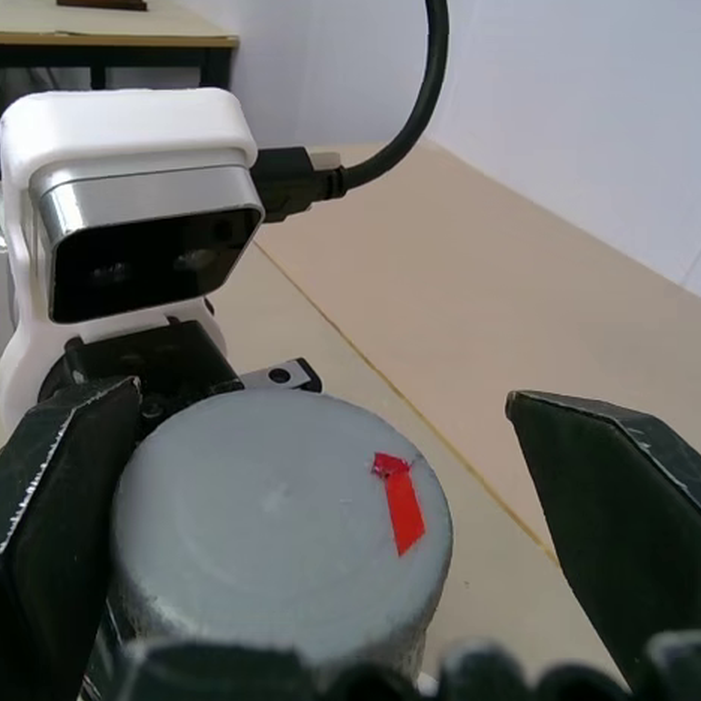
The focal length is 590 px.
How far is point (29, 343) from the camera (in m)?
0.144
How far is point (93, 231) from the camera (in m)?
0.102
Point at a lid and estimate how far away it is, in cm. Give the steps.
Position in the image: (277, 527)
Opposite edges: (117, 494), (449, 551)
Size in the image = √((449 - 117)² + (551 - 494)²) = 337 px
True size ≈ 4.6 cm
Distance = focal length × true size / size in the image = 590 × 4.6 / 337 = 8.1 cm
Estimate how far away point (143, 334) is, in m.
0.148
